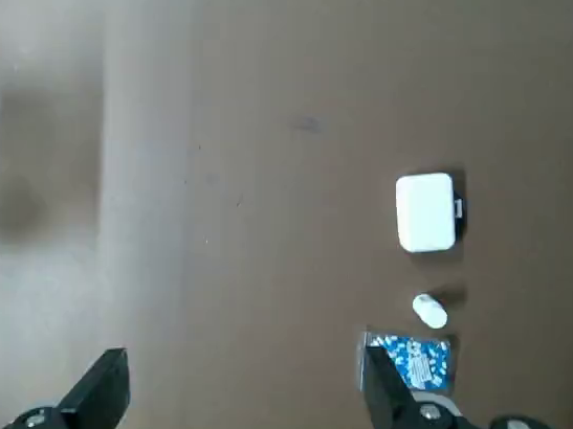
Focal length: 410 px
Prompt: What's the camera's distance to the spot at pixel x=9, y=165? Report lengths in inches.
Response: Around 23.5 in

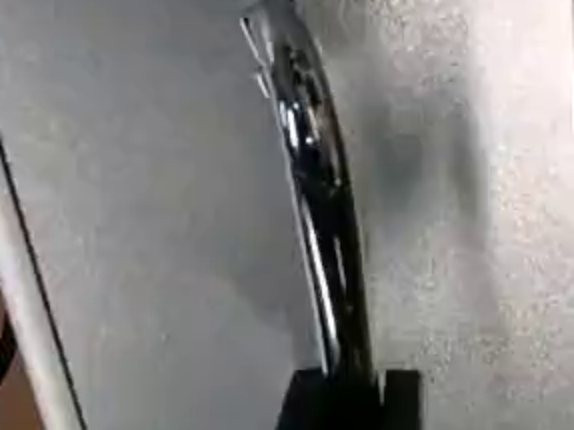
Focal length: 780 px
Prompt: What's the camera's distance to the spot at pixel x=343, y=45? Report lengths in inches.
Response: Around 6.7 in

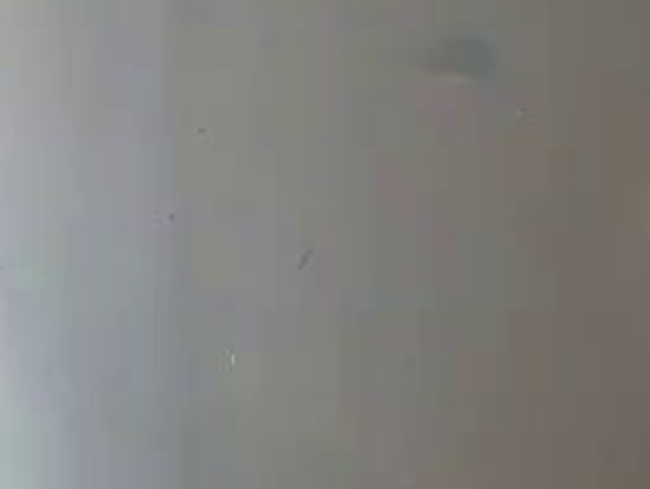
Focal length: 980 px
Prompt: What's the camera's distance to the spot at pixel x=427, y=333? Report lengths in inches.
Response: Around 23.2 in

